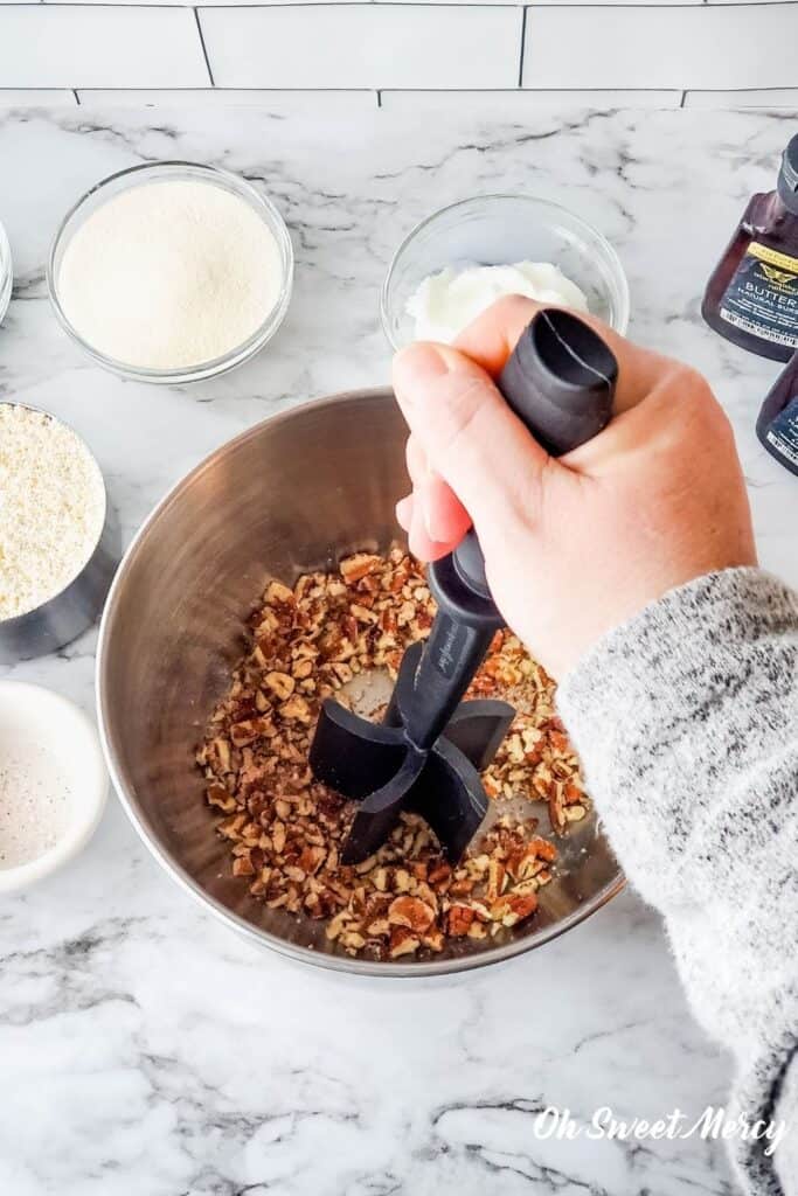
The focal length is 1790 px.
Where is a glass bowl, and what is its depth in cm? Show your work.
Pixel: (502, 248)
Opposite edges: (393, 259), (615, 252)
Apparent span = √((615 - 393)² + (259 - 252)²) = 222 px
Physical span ≈ 10.2 cm
Depth = focal length × physical span / apparent span = 1790 × 10.2 / 222 = 82.2 cm
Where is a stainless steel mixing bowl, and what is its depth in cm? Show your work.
Pixel: (198, 644)
Opposite edges: (216, 452), (351, 968)
Apparent span = √((351 - 216)² + (968 - 452)²) = 533 px
Physical span ≈ 21.7 cm
Depth = focal length × physical span / apparent span = 1790 × 21.7 / 533 = 72.9 cm
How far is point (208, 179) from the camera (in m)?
0.829
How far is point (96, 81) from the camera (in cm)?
83.8
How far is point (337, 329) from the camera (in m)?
0.823
